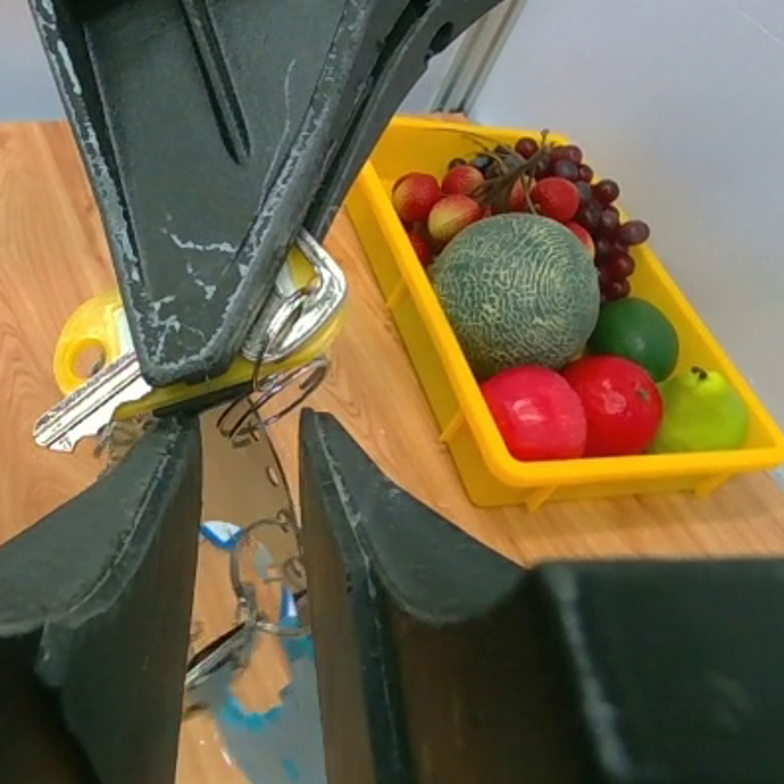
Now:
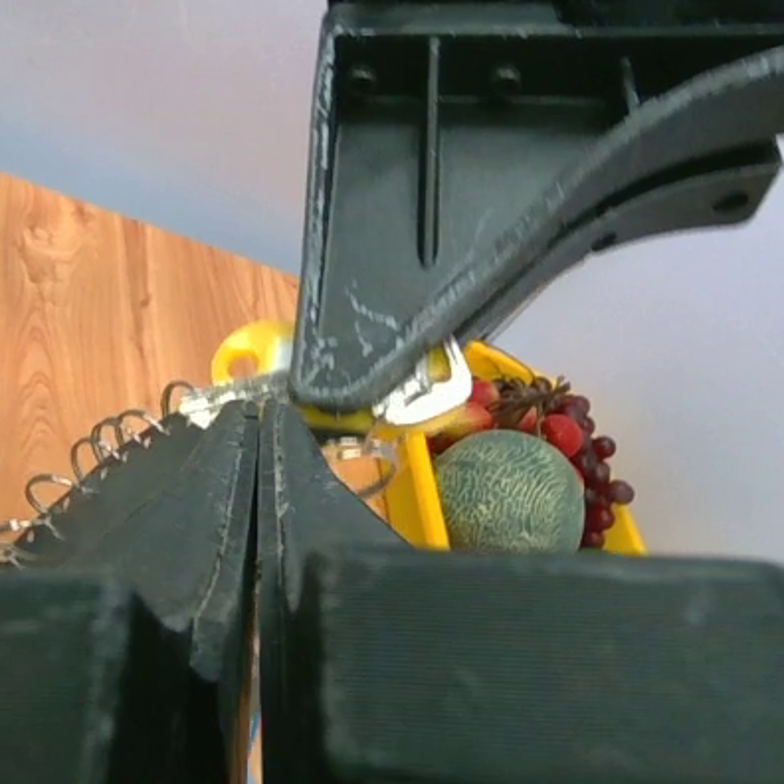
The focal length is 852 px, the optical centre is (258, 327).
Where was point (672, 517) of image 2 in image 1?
[693, 237]
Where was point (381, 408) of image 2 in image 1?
moved
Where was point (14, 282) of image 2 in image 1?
out of view
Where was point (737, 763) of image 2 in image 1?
on the gripper
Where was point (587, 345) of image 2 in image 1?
[566, 84]
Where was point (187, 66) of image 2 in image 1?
out of view
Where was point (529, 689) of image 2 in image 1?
on the gripper
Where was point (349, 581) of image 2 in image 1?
on the gripper
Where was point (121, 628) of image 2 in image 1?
on the gripper
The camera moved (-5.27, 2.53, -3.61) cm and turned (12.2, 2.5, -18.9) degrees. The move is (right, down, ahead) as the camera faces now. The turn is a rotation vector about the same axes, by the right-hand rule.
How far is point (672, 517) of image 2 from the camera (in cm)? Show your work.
In image 1: (693, 237)
Lens distortion: small
Without the rotation = (693, 237) rotated by (-12.2, -2.5, 18.9) degrees = (631, 556)
Shift in x = 631 - 672 = -41 px
Pixels from centre = 631 - 258 = 373 px
Depth = (focal length * move right - pixels from centre * move ahead) / shift = (852 * (-5.27) - 373 * (-3.61)) / (-41) = (-4490.04 - (-1346.53)) / (-41) = -3143.51 / (-41) = 76.7 cm
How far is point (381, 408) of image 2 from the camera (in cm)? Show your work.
In image 1: it moved, so can't triangulate
Estimated depth ≈ 15.5 cm
